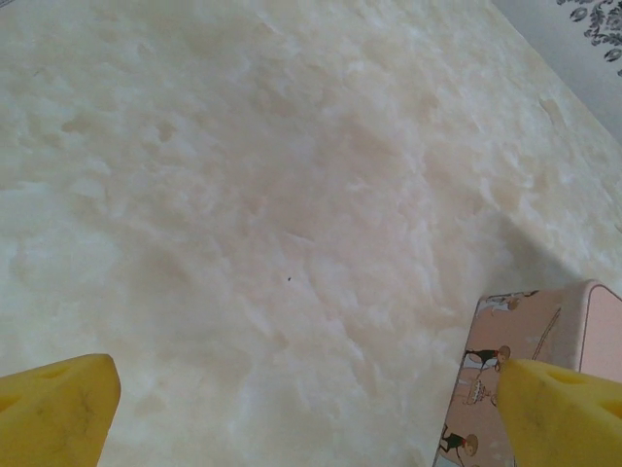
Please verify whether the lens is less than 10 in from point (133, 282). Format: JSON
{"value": true}
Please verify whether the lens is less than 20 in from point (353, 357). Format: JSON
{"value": true}
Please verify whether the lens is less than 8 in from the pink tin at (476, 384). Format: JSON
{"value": false}
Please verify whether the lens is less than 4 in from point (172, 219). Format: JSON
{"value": false}
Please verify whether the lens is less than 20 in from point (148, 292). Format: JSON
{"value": true}
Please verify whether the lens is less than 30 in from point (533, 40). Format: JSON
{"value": true}
